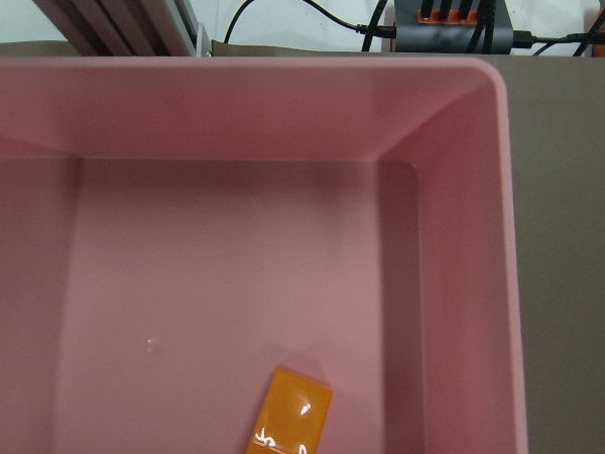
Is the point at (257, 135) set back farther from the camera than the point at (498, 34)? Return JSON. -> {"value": false}
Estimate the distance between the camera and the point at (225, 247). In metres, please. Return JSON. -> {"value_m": 0.274}
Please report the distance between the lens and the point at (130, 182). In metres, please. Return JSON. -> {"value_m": 0.282}
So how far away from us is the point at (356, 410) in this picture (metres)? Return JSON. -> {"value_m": 0.258}
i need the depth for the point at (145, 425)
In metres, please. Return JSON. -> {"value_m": 0.257}
